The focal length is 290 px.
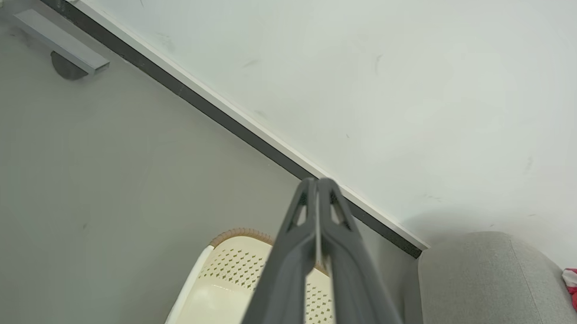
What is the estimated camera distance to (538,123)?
1.839 ft

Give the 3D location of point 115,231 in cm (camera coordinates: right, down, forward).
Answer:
(-28.4, 11.4, 48.9)

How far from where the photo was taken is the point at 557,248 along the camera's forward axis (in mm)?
745

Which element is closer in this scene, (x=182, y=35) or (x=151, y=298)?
(x=151, y=298)

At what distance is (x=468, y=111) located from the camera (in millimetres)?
585

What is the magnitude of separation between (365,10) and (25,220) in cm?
64.9

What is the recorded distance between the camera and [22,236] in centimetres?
41.8

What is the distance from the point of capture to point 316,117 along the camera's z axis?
68.8cm

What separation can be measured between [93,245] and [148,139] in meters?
0.240

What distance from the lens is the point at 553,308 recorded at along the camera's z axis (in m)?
0.462

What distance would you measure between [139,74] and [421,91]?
647mm

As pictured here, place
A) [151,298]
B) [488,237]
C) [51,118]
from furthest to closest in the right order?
[488,237] > [51,118] > [151,298]

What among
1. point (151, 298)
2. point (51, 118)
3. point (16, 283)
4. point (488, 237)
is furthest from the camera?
point (488, 237)

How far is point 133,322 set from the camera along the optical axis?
429 millimetres

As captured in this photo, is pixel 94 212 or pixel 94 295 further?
pixel 94 212

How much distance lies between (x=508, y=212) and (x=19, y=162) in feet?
3.439

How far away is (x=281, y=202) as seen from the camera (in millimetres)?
726

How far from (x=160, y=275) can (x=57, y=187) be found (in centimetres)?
21.7

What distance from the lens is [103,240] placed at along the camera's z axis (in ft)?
1.546

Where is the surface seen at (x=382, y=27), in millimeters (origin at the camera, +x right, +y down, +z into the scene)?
(179, -256, 536)

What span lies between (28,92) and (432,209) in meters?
0.941

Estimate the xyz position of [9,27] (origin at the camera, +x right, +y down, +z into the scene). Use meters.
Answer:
(-0.552, -0.267, 0.583)

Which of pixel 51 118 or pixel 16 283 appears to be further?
pixel 51 118
